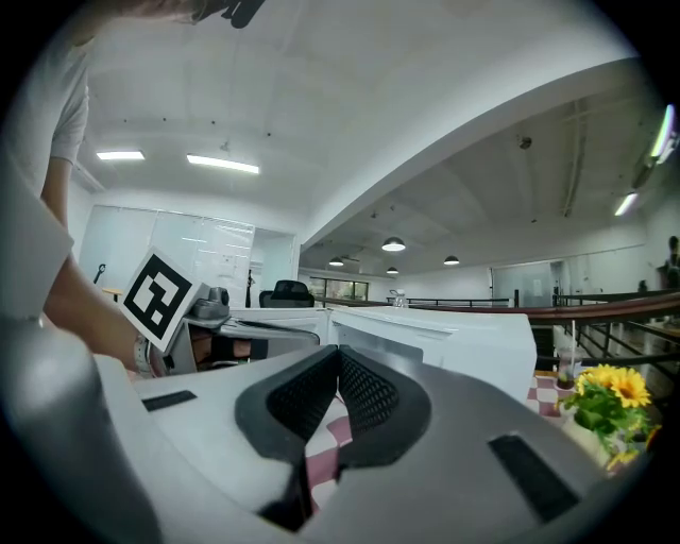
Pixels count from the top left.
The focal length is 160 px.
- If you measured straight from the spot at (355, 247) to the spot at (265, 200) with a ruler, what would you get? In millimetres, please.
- roughly 3764 millimetres
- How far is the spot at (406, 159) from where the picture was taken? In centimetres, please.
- It's 112.6 centimetres away.
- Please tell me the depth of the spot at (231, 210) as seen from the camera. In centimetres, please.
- Looks like 292.9 centimetres.
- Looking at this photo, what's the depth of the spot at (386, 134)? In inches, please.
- Estimated at 55.0 inches.
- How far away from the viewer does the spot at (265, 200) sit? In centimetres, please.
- The camera is 327.5 centimetres from the spot at (265, 200).
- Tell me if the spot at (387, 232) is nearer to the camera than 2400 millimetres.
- No
